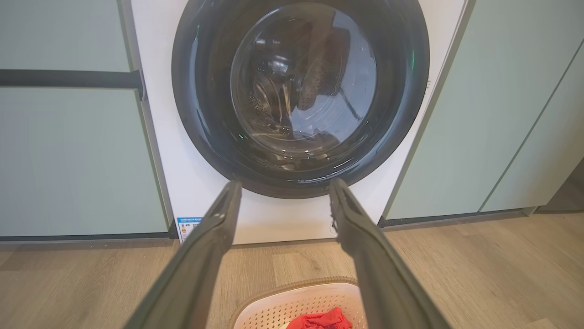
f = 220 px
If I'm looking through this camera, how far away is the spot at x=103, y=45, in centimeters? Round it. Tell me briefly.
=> In camera coordinates, the spot at x=103, y=45 has a depth of 36 centimeters.
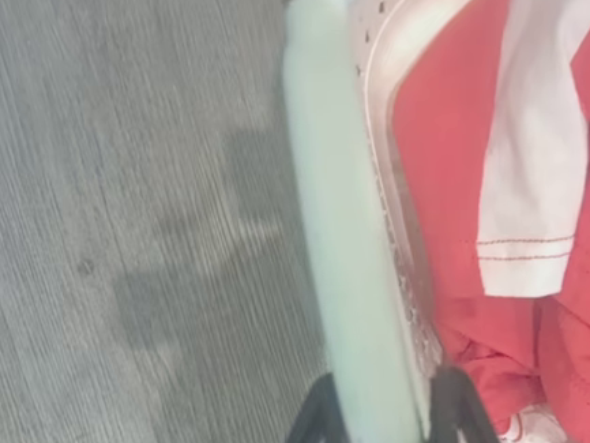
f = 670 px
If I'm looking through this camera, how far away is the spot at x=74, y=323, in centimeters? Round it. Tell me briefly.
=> In camera coordinates, the spot at x=74, y=323 has a depth of 45 centimeters.
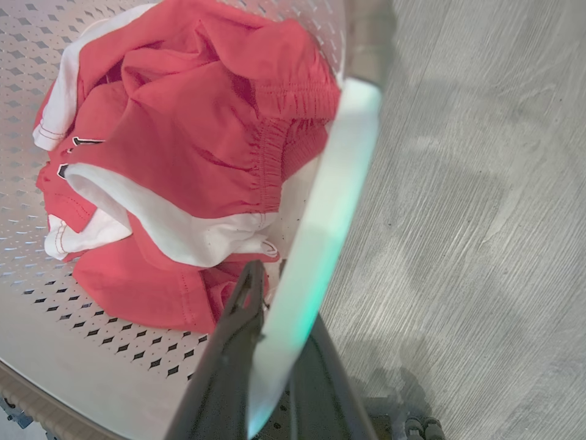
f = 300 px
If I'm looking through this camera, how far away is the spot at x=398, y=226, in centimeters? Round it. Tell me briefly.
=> In camera coordinates, the spot at x=398, y=226 has a depth of 36 centimeters.
